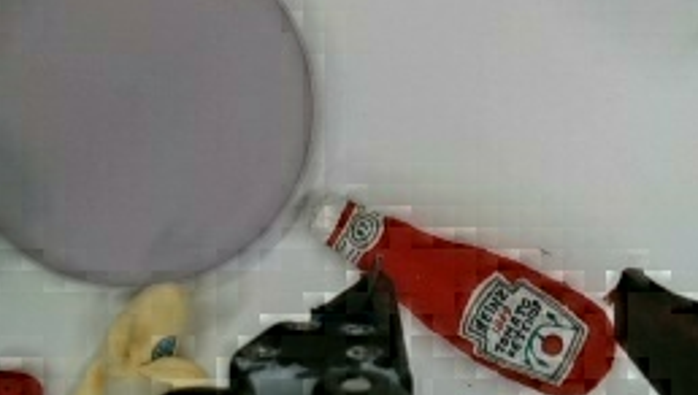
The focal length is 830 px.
viewer distance to the spot at pixel (577, 174) ... 58.5 centimetres
the spot at pixel (334, 25) depth value ... 57.4 centimetres
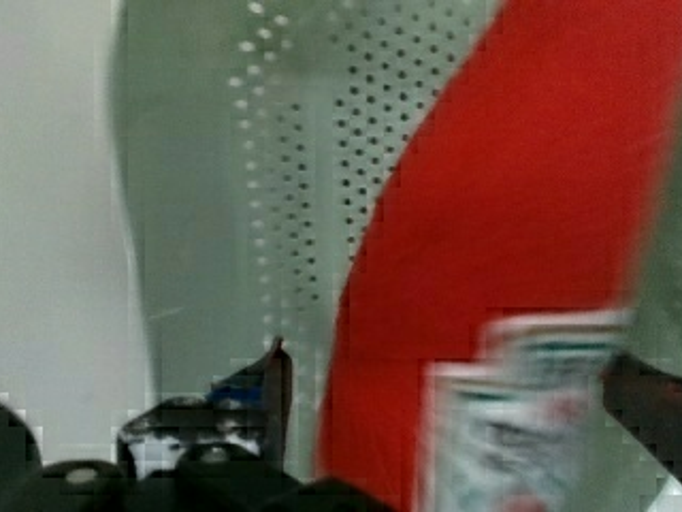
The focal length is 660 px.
viewer distance to the spot at pixel (96, 254) ... 30.9 centimetres
the spot at pixel (188, 122) depth value ... 29.5 centimetres
